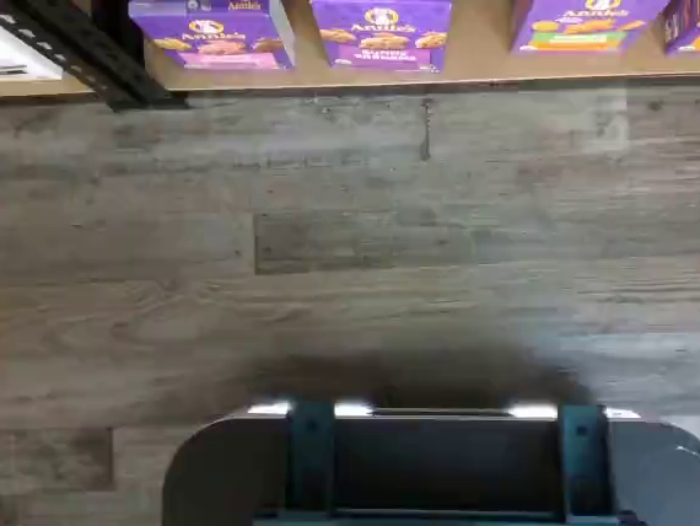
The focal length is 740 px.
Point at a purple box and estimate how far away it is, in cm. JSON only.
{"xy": [398, 36], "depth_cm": 80.0}
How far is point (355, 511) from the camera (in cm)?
61.7
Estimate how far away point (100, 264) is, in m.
1.001
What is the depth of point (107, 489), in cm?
100.1
